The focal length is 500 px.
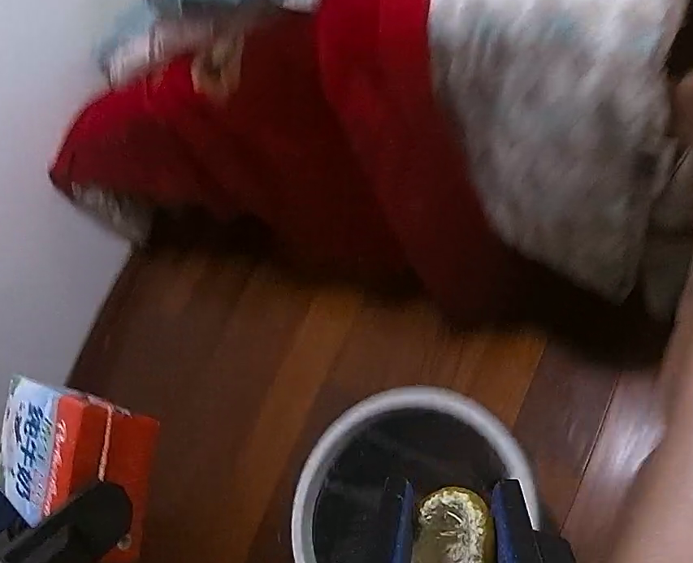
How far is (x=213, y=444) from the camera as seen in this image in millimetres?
990

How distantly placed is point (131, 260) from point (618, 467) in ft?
5.120

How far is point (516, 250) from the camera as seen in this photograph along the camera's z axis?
0.590 meters

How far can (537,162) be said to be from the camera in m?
0.440

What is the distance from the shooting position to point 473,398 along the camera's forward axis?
2.369 feet

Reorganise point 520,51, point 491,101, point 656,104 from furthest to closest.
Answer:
1. point 491,101
2. point 520,51
3. point 656,104

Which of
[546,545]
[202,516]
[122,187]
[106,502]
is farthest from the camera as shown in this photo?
[122,187]

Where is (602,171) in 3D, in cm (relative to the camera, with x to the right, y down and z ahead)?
(21.7, -10.5, 39.5)

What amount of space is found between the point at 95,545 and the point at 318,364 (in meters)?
0.827

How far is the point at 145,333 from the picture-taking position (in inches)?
54.40

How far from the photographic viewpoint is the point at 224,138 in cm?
74.4

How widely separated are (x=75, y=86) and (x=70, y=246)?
0.503 metres

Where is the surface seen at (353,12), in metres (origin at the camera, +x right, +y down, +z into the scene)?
(-0.006, -0.280, 0.471)

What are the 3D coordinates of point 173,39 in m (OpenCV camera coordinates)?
(-0.323, -0.434, 0.787)

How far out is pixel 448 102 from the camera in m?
0.478

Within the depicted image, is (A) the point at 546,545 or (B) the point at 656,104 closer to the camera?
(A) the point at 546,545

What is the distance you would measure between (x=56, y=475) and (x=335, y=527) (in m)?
0.421

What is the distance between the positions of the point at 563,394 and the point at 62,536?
669 millimetres

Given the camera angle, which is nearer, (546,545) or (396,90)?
(546,545)

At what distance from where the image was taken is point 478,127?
481 mm

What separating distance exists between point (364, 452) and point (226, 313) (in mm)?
759

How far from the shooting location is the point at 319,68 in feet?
1.729

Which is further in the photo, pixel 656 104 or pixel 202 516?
pixel 202 516
